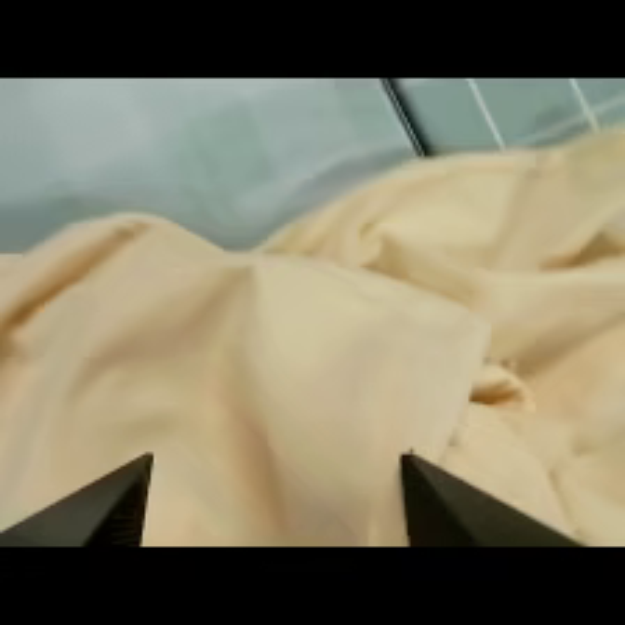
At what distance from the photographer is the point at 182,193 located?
0.280 meters

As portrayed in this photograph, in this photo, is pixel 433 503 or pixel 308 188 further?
pixel 308 188

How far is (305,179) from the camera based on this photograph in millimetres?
289

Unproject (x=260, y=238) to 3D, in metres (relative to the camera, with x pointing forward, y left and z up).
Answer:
(0.285, 0.005, 0.048)

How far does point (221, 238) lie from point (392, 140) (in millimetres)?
92

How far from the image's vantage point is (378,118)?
0.296 meters

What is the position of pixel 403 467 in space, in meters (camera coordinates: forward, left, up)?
(0.194, -0.040, -0.036)

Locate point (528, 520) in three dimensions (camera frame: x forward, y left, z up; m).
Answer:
(0.145, -0.058, -0.039)

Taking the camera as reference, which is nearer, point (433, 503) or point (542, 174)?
point (433, 503)

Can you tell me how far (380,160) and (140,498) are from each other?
0.635ft

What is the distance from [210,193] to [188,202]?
0.035 feet

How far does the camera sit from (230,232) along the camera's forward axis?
0.927ft

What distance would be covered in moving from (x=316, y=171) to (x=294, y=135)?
19 millimetres

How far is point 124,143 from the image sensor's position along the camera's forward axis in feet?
0.909

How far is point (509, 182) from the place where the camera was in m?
0.299

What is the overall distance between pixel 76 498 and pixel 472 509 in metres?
0.096

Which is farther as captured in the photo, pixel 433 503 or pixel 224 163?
pixel 224 163

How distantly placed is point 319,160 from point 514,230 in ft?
0.315

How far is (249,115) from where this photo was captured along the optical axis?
0.942ft

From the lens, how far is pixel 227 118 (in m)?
0.285

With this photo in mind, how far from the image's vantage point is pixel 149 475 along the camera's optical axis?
0.627ft
